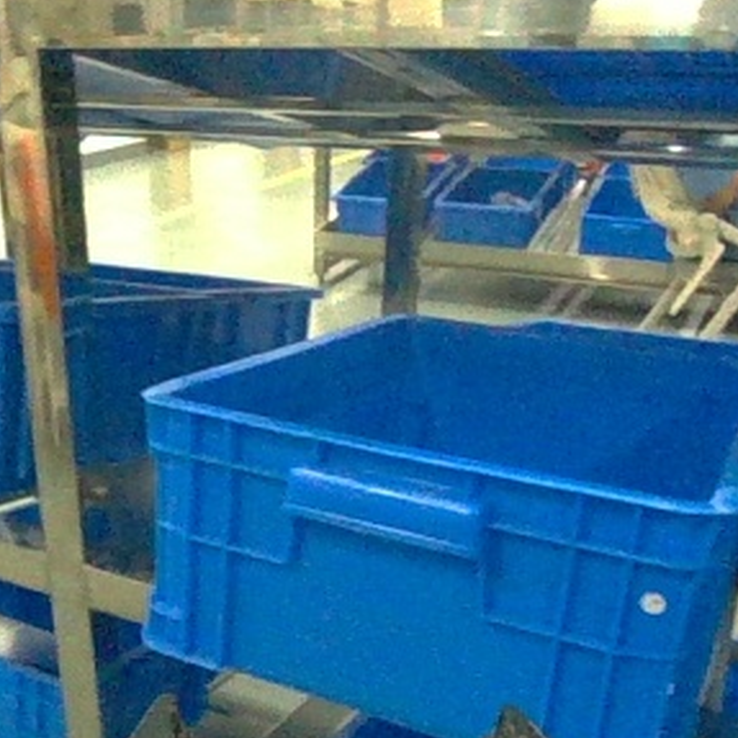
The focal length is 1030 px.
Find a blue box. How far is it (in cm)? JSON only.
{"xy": [492, 523], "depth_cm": 51.4}
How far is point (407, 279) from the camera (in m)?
1.35
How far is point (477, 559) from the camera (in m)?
0.51
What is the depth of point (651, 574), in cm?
48.7
